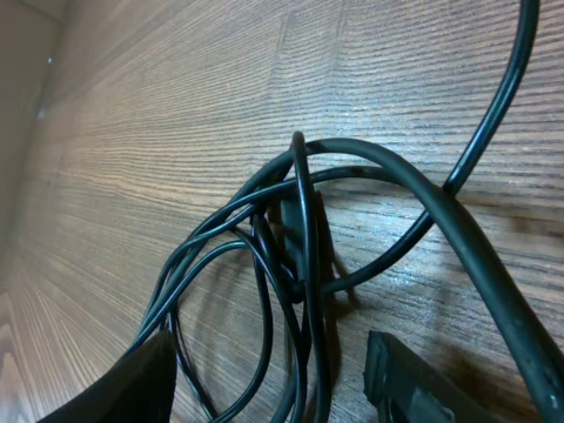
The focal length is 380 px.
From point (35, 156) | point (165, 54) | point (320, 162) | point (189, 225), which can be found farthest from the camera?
point (35, 156)

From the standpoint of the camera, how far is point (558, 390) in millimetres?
51

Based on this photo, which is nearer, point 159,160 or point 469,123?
point 469,123

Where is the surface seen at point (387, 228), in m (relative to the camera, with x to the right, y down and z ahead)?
(0.032, 0.005, 0.118)

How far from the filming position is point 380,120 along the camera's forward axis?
0.421 ft

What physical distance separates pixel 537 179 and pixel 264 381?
11.1cm

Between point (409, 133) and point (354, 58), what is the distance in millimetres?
42

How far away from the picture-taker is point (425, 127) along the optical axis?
11.6cm

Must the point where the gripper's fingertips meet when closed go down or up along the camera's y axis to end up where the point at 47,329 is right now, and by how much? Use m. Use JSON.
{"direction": "down", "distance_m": 0.075}

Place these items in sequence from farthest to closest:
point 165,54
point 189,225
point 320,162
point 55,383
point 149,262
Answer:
point 55,383, point 165,54, point 149,262, point 189,225, point 320,162

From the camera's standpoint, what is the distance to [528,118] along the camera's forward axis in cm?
9.6

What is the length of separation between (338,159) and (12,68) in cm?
68.1

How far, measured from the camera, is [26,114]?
2.032ft

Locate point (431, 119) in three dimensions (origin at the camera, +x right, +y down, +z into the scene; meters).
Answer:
(0.045, -0.028, 0.115)

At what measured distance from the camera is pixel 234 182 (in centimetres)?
18.1

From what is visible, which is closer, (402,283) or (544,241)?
(544,241)

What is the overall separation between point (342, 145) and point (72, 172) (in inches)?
14.58

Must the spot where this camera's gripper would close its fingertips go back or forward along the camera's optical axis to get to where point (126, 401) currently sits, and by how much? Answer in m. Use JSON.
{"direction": "back", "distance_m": 0.031}

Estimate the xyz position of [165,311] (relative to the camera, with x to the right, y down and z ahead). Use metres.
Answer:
(-0.054, 0.047, 0.176)

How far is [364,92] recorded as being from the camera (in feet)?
0.444

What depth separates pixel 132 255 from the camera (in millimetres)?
246

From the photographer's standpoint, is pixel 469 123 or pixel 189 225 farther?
pixel 189 225

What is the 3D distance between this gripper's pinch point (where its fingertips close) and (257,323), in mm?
57

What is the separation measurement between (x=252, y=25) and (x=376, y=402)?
18.3 centimetres

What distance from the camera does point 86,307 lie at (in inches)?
11.32

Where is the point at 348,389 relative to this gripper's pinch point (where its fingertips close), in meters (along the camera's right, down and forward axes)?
(0.022, 0.020, 0.022)

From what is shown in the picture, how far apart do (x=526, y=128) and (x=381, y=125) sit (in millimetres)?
43
